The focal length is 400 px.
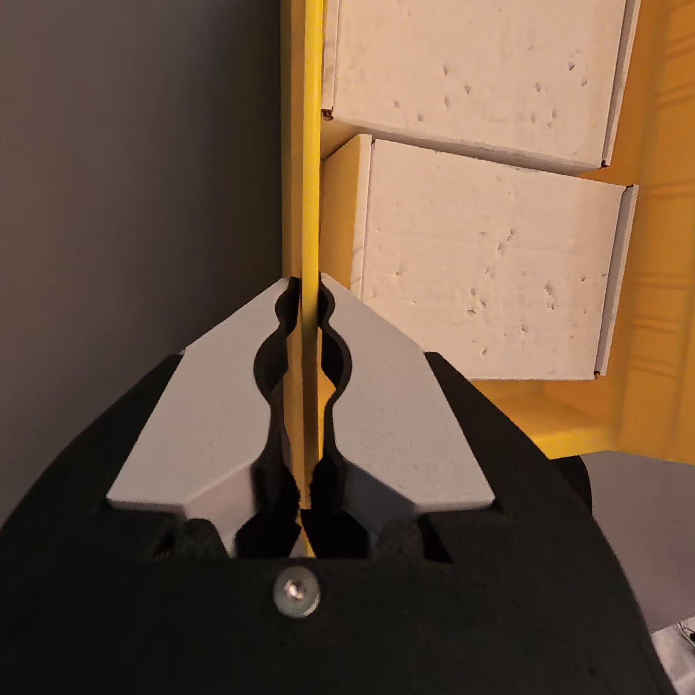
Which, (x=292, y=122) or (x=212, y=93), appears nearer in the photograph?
(x=292, y=122)

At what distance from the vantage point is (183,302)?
0.200 m

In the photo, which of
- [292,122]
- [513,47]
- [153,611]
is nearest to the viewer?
[153,611]

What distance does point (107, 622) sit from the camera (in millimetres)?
48

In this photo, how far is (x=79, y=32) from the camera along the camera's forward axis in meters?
0.157

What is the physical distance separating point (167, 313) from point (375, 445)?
16.1cm

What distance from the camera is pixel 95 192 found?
0.174 meters

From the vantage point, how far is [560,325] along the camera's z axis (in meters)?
0.217

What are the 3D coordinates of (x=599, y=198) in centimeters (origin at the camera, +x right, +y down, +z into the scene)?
(12.4, -7.6, 20.7)

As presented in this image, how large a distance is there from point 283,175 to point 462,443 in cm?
16.7

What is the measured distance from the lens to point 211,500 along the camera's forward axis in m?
0.066

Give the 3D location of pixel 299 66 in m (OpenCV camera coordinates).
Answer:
(-0.016, -0.090, 0.119)

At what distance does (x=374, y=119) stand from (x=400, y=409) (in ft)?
0.429

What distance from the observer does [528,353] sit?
0.214m

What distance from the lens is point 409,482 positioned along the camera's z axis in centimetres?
7.0

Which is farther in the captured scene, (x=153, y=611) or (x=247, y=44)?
(x=247, y=44)

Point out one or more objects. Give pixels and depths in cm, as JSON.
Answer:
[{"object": "yellow bin", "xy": [309, 96], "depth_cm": 11.4}]

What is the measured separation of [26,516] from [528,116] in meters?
0.226
